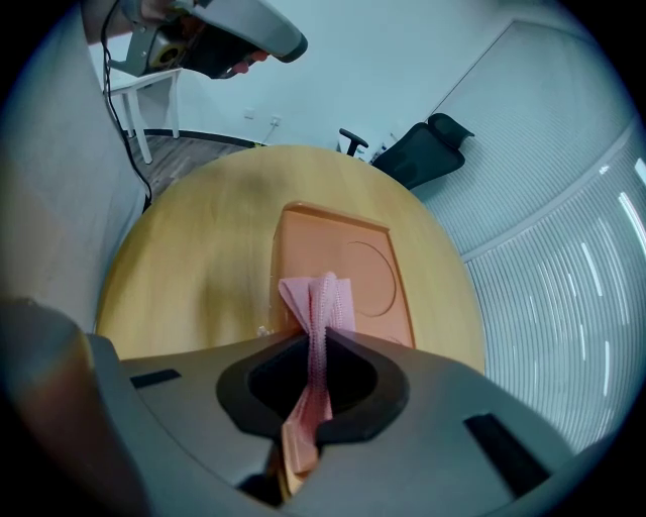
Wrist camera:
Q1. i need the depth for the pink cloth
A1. 10.2 centimeters

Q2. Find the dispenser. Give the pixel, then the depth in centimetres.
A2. No dispenser in view, so I can't say.

